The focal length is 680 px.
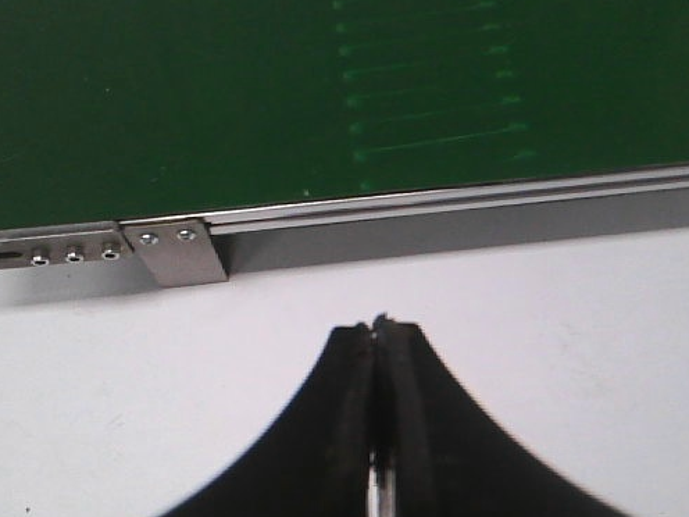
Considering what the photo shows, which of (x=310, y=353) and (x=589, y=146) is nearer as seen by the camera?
(x=589, y=146)

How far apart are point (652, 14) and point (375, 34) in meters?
0.14

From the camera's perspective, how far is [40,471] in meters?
0.32

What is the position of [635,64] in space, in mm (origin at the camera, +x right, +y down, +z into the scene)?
(141, -94, 324)

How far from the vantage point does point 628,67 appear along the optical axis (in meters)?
0.32

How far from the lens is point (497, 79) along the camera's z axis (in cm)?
32.1

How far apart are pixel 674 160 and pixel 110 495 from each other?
0.29 meters

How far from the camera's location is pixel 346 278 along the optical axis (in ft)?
1.18

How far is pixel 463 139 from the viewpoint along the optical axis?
12.12 inches

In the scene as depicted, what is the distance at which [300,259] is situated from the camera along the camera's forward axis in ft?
1.19

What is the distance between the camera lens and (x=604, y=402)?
332 millimetres

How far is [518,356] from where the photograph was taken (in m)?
0.34

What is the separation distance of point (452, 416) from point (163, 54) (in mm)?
292

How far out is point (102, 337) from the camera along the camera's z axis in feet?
1.14

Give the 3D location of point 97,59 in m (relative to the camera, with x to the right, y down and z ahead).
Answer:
(-0.118, -0.095, 0.329)

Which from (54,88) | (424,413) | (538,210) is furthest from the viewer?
(538,210)

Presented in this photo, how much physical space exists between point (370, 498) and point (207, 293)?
0.27 m

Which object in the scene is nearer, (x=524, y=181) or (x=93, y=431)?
(x=524, y=181)

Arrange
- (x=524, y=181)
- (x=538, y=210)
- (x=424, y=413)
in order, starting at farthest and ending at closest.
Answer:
(x=538, y=210) → (x=524, y=181) → (x=424, y=413)

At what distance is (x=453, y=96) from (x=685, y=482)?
0.21 metres

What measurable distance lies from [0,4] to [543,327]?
1.035 ft

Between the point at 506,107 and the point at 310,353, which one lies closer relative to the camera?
the point at 506,107

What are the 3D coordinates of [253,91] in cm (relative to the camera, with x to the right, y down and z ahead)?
(-4.3, -7.9, 32.0)
